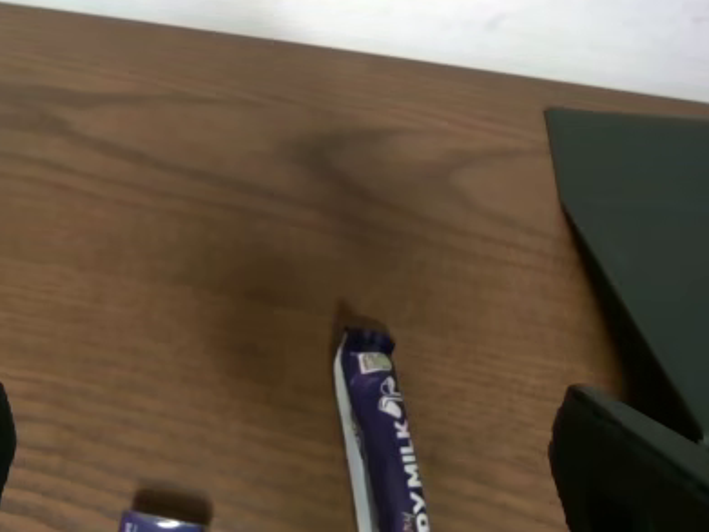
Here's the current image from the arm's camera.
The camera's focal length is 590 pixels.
Query: In your own frame, how far and which ways do you need to move to touch the dark blue chocolate bar @ [376, 431]?
Result: Right 5 cm, down 16 cm and forward 14 cm
